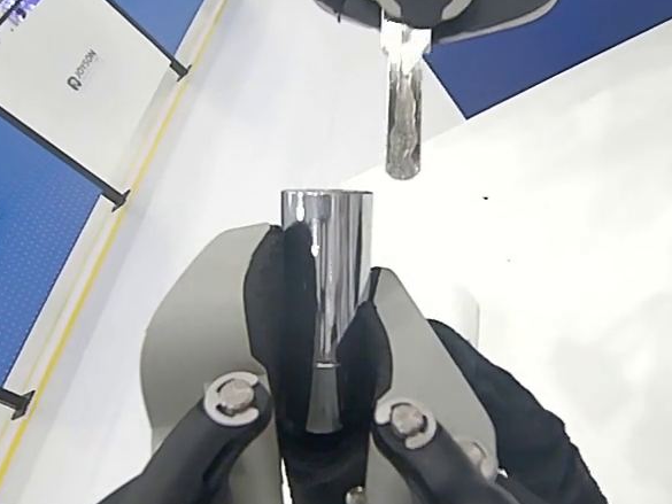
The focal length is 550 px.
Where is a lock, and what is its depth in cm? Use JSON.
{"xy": [326, 227], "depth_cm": 10.8}
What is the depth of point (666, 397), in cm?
35.0
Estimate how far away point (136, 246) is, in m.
2.996
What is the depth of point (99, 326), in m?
2.722
